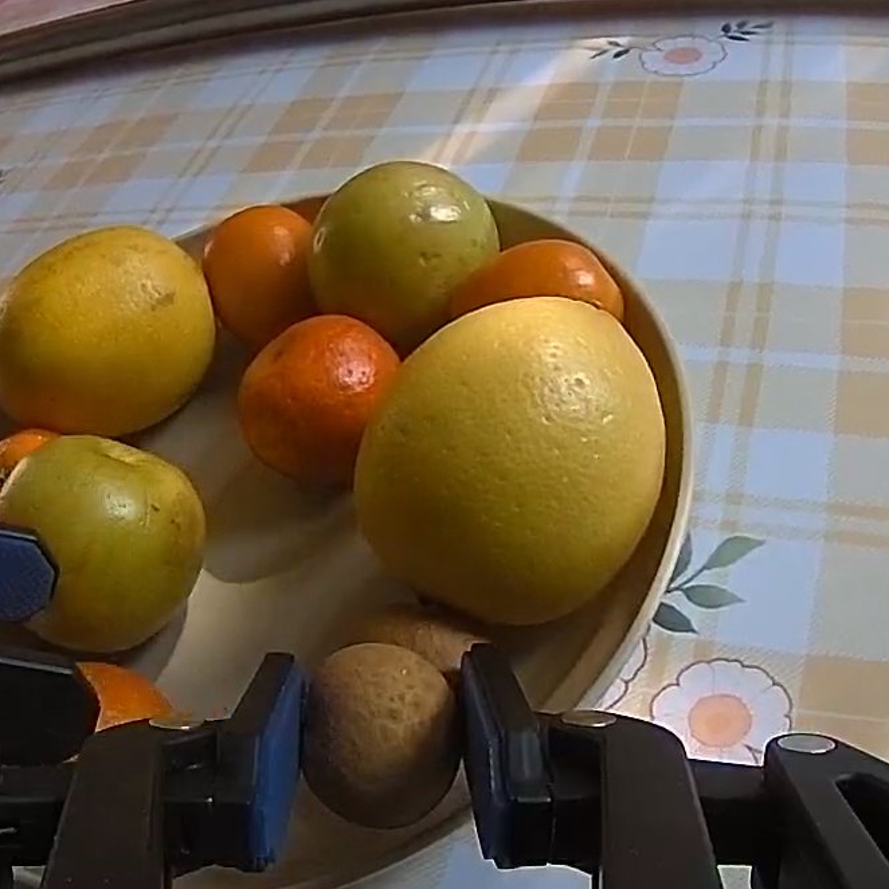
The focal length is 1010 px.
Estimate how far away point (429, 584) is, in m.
0.181
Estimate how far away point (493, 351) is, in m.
0.178
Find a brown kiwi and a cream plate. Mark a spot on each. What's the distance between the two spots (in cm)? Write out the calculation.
Brown kiwi: at (383, 755), depth ≈ 12.3 cm
Cream plate: at (678, 446), depth ≈ 18.5 cm
Gap in the image plane ≈ 6.8 cm
Depth gap = 18.5 − 12.3 = 6.2 cm
Distance = √(gap in the image plane² + depth gap²) = √(6.8² + 6.2²) = 9.2 cm
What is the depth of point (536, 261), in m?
0.218
